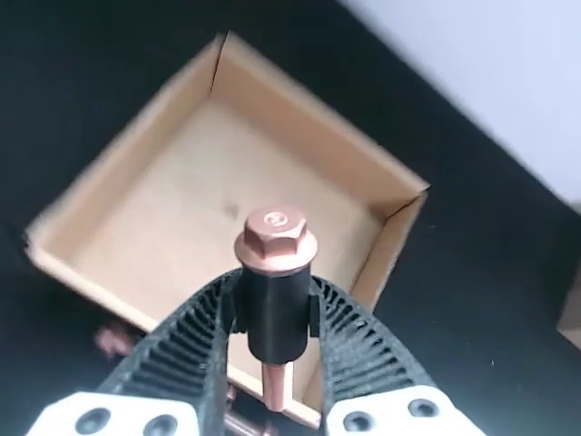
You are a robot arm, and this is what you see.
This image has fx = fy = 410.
**Is the black sleeve @ (x=273, y=322) farther from the camera than the spot at pixel (x=439, y=214), or is it the other way around? Tell me briefly.**
The more distant is the spot at pixel (x=439, y=214).

**Depth estimate for the empty cardboard box @ (x=172, y=190), please. A rough figure will do. Tell me briefly.**
Roughly 25 cm from the viewpoint.

**what is the distance from camera to the spot at pixel (x=313, y=70) minus the distance to the spot at pixel (x=49, y=302)
A rough figure will do. Tell me briefly.**
11 cm.

**How far off is the copper bolt @ (x=275, y=237) from the empty cardboard box @ (x=172, y=190)? A rough figure will do. Tell me briefly.**
Roughly 16 cm in a straight line.

**How do the spot at pixel (x=417, y=324) and the copper bolt @ (x=275, y=237) compare, which is closer to the camera? Tell me briefly.**
The copper bolt @ (x=275, y=237), it seems.

